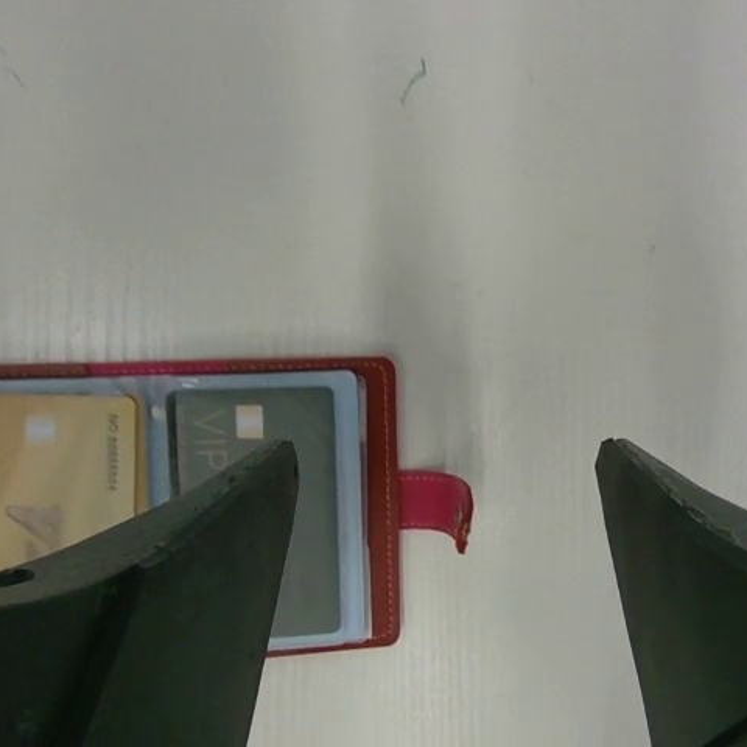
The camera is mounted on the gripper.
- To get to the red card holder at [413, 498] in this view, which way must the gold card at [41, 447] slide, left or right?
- Right
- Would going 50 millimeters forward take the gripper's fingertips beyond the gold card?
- Yes
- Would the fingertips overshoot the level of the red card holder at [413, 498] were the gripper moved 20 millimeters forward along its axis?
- No
